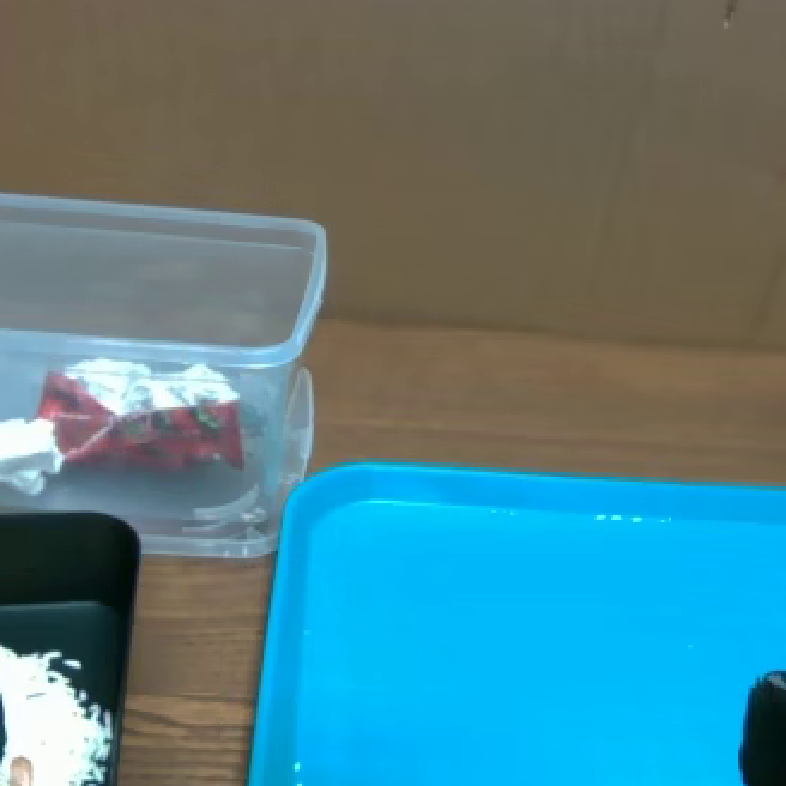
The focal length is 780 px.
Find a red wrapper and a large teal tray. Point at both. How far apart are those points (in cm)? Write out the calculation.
Red wrapper: pixel (185, 437), depth: about 35.3 cm
Large teal tray: pixel (530, 626), depth: about 34.1 cm
Difference across the image: about 17.5 cm
Depth difference = 35.3 - 34.1 = 1.2 cm
Distance = sqrt(difference across the image^2 + depth difference^2) = sqrt(17.5^2 + 1.2^2) = 17.5 cm
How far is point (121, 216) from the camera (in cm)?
46.0
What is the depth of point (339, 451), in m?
0.450
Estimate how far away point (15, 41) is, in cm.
52.0
